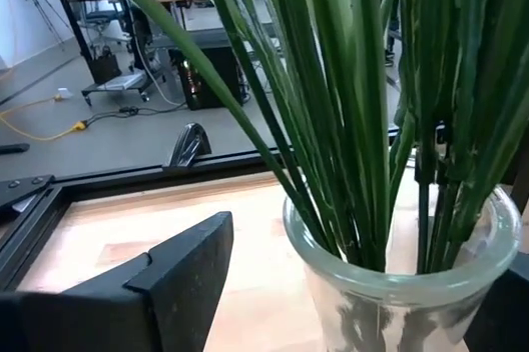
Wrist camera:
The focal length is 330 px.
Input: I need to line up with the green stems located at 363,142. How far sideways? [meters]
Output: right 0.002 metres
Input: What's the gripper-frame vertical offset between the gripper's line and the green stems located at 363,142?
A. up 0.038 metres
B. down 0.038 metres
Output: A
